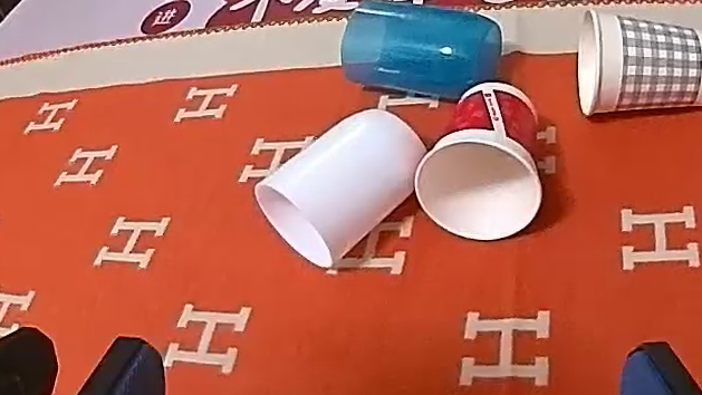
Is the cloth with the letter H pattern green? No, the cloth with the H pattern is orange.
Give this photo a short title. Cups lying on a patterned cloth
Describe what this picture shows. Four cups, one white, one translucent blue, one red and white, and one checked, lie on their sides on an orange cloth patterned with pale H shapes.
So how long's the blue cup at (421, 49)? 11.9 cm.
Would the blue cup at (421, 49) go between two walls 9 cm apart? Yes.
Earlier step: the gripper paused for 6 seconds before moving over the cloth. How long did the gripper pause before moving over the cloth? It paused for 6 seconds.
